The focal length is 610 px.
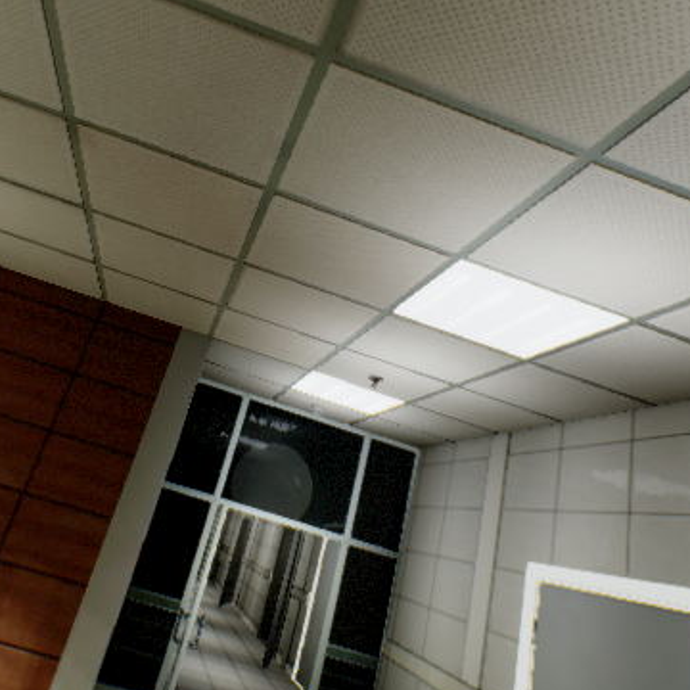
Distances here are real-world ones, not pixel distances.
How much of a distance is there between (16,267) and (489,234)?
13.8ft

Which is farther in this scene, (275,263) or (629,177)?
(275,263)

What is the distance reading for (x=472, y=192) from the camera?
8.35 ft

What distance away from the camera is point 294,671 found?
10284mm

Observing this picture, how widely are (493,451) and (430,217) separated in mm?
4038

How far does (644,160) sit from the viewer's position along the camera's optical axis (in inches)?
84.3

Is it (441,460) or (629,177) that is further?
(441,460)

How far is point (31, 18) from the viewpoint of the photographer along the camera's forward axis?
81.2 inches

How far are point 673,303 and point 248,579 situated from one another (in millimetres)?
14718

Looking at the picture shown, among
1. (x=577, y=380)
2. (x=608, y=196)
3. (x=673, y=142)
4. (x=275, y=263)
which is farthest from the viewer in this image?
(x=577, y=380)

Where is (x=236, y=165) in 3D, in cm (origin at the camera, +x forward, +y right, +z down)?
(274, -51, -85)

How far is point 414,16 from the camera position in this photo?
1734mm

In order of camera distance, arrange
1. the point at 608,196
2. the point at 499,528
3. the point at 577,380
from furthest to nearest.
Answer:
the point at 499,528
the point at 577,380
the point at 608,196

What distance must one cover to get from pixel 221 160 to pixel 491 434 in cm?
455

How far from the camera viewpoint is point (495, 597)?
18.8 ft

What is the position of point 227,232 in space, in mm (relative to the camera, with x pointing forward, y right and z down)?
(3454, -691, -665)

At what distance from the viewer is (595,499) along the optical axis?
16.0ft

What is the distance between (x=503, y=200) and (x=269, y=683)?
8.88 m

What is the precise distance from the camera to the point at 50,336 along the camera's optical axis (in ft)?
17.2

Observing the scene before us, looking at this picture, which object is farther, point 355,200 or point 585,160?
point 355,200

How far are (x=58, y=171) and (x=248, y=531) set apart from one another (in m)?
15.7

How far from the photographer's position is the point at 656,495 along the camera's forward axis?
4334 mm

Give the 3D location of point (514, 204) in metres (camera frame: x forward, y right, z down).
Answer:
(2.56, 0.70, -0.60)
